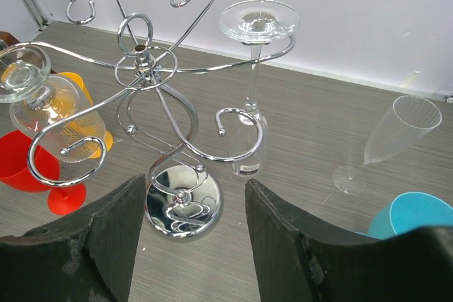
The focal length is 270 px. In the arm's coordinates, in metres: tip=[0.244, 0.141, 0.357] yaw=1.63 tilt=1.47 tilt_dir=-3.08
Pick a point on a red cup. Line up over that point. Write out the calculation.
Red cup: at (5, 158)
Where the gripper would land: (213, 280)
Error right in the image ≈ -0.312 m
Error up in the image ≈ 0.152 m
Image right, in the arm's axes = (cos(yaw), sin(yaw)) = (cos(1.63), sin(1.63)) = (-0.059, 0.998)
Image up, in the arm's axes = (-sin(yaw), cos(yaw)) = (-0.998, -0.059)
Move = error right * image right + error up * image up = -0.312 * (-0.059, 0.998) + 0.152 * (-0.998, -0.059) = (-0.133, -0.320) m
Goal = tip + move = (0.244, 0.141) + (-0.133, -0.320) = (0.111, -0.179) m
Length of the move = sqrt((-0.133)^2 + (-0.320)^2) = 0.347 m
Lined up already (within 0.02 m)? 0.347 >= 0.02, so no
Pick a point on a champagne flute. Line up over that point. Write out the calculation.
Champagne flute: at (413, 117)
Where the gripper would land: (213, 280)
Error right in the image ≈ 0.271 m
Error up in the image ≈ 0.163 m
Image right, in the arm's axes = (cos(yaw), sin(yaw)) = (cos(1.63), sin(1.63)) = (-0.059, 0.998)
Image up, in the arm's axes = (-sin(yaw), cos(yaw)) = (-0.998, -0.059)
Move = error right * image right + error up * image up = 0.271 * (-0.059, 0.998) + 0.163 * (-0.998, -0.059) = (-0.179, 0.261) m
Goal = tip + move = (0.244, 0.141) + (-0.179, 0.261) = (0.065, 0.402) m
Length of the move = sqrt((-0.179)^2 + 0.261^2) = 0.316 m
Lined up already (within 0.02 m)? 0.316 >= 0.02, so no
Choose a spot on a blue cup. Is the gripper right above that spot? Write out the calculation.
Blue cup: at (416, 210)
Where the gripper would land: (213, 280)
Error right in the image ≈ 0.261 m
Error up in the image ≈ 0.058 m
Image right, in the arm's axes = (cos(yaw), sin(yaw)) = (cos(1.63), sin(1.63)) = (-0.059, 0.998)
Image up, in the arm's axes = (-sin(yaw), cos(yaw)) = (-0.998, -0.059)
Move = error right * image right + error up * image up = 0.261 * (-0.059, 0.998) + 0.058 * (-0.998, -0.059) = (-0.073, 0.257) m
Goal = tip + move = (0.244, 0.141) + (-0.073, 0.257) = (0.171, 0.398) m
Length of the move = sqrt((-0.073)^2 + 0.257^2) = 0.267 m
Lined up (within 0.02 m)? 0.267 >= 0.02, so no
